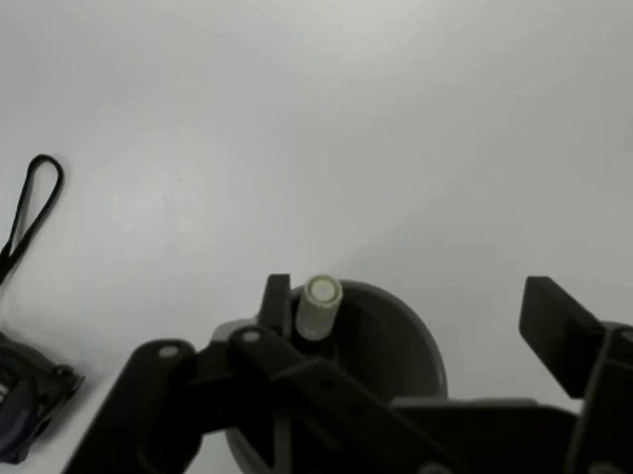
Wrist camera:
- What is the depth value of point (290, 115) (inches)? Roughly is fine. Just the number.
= 13
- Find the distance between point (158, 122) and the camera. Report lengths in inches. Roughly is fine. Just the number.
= 12
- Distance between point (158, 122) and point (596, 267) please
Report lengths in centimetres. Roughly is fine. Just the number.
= 32
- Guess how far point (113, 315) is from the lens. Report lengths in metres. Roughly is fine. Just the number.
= 0.28
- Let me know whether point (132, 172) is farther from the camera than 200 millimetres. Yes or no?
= yes
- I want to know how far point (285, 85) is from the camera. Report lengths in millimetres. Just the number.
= 325
